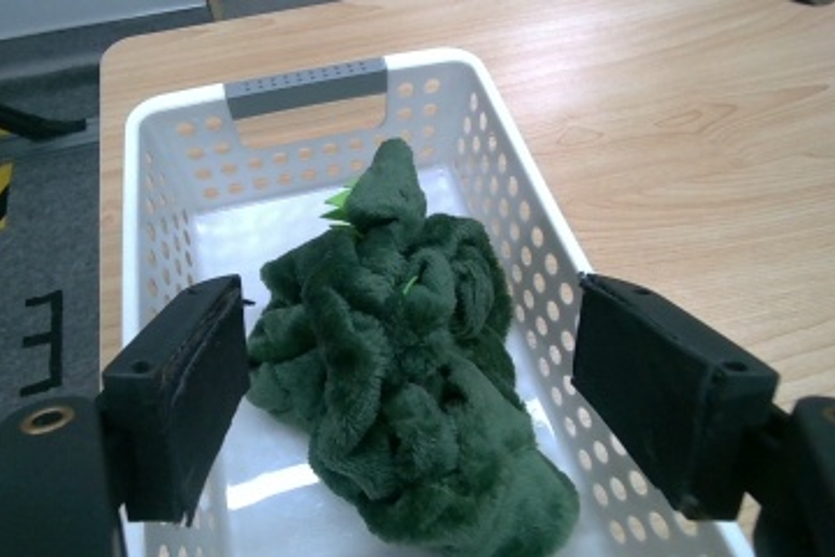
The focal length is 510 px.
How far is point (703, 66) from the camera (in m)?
0.353
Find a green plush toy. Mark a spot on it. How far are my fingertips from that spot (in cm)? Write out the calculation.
Where the fingertips would meet: pixel (402, 312), depth ≈ 11.4 cm
Green plush toy: pixel (381, 372), depth ≈ 15.0 cm
Ahead = object depth - fingertip depth = 15.0 - 11.4 = 3.6 cm
Right of the fingertips ≈ -0.3 cm
Down from the fingertips ≈ 2.0 cm
Distance = sqrt(ahead^2 + right^2 + down^2) = sqrt(3.6^2 + (-0.3)^2 + 2.0^2) = 4.1 cm
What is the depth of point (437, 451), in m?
0.156
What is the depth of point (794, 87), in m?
0.341
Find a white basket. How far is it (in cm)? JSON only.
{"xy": [223, 198], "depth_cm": 28.8}
